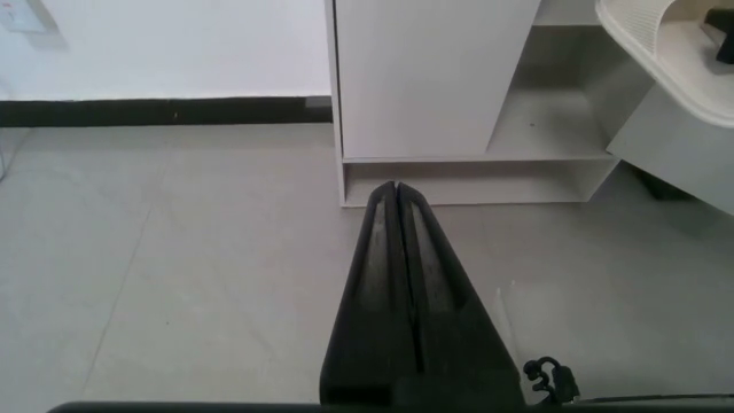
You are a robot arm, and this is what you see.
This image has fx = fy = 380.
Looking at this photo, what's the depth of the point at (33, 224) (mm)?
Answer: 696 millimeters
In this image, which is closer: the point at (262, 359) or the point at (647, 46)?
Answer: the point at (647, 46)
So which is further, the point at (452, 65) or the point at (579, 254)?
Answer: the point at (579, 254)
Find the distance between the point at (617, 211) and the camera. Measure in mm.
Answer: 743 millimeters
Find the distance between the point at (205, 84) and the camera. Measure in mm.
Answer: 777 millimeters
distance from the point at (33, 224) to the point at (205, 84) (mm)?
Answer: 420 millimeters
